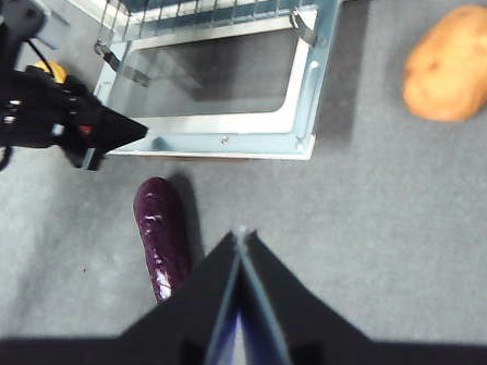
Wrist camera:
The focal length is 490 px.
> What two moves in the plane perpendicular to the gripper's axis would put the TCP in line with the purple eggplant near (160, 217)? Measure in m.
0.079 meters left / 0.157 meters down
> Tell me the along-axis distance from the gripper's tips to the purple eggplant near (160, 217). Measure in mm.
294 millimeters
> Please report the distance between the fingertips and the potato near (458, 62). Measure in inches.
10.6 inches
